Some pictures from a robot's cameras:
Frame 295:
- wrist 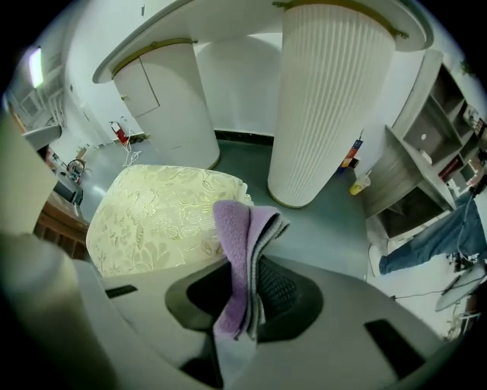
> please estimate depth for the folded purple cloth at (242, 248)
Somewhere near 9.2 centimetres.
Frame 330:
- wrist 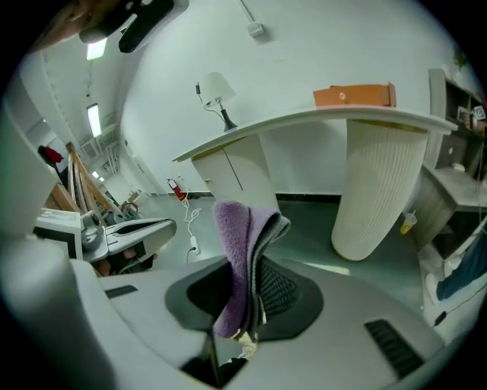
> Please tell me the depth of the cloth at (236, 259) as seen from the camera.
That's 9.0 centimetres.
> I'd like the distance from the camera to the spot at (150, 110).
Looks like 106.1 centimetres.
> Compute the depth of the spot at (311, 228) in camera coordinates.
Approximately 77.3 centimetres.
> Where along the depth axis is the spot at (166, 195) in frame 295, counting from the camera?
I'd estimate 15.2 centimetres.
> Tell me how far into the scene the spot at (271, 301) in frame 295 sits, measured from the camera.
The spot at (271, 301) in frame 295 sits about 7.1 centimetres away.
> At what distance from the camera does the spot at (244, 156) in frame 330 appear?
About 49.3 centimetres.
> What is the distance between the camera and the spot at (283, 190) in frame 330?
Approximately 102.8 centimetres.
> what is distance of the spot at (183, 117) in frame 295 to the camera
I'd estimate 42.8 centimetres.
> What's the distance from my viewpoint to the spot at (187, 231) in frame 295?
Around 12.4 centimetres.
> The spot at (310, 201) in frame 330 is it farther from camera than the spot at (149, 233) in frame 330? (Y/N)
Y.
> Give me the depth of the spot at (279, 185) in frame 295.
The depth is 51.1 centimetres.
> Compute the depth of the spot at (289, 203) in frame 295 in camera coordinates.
55.3 centimetres from the camera.
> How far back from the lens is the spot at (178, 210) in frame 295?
Depth: 13.8 centimetres.
